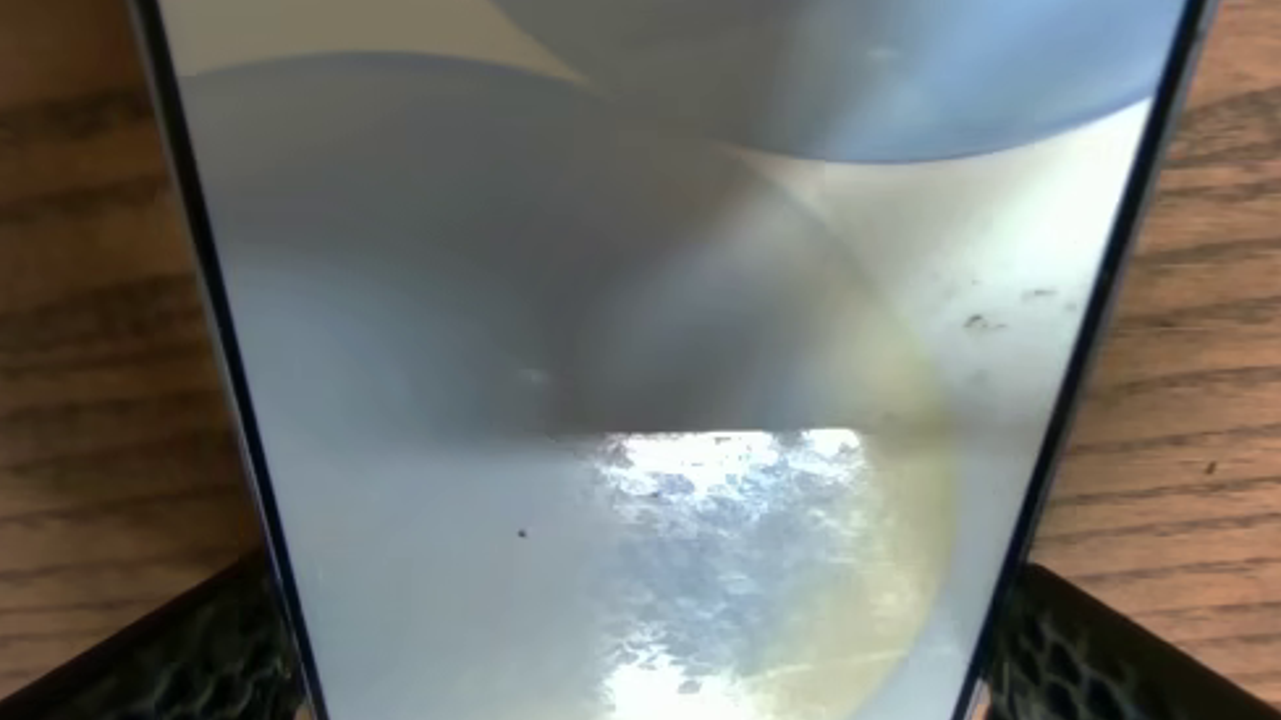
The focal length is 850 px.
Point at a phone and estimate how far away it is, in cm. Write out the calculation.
Location: (658, 273)
Endpoints: (210, 295), (1109, 295)
Apparent size = 1109 - 210 = 899 px
Actual size ≈ 7.7 cm
Depth = focal length · actual size / apparent size = 850 · 7.7 / 899 = 7.3 cm
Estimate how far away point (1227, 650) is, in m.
0.11
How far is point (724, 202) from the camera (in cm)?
6.8
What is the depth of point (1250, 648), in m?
0.11
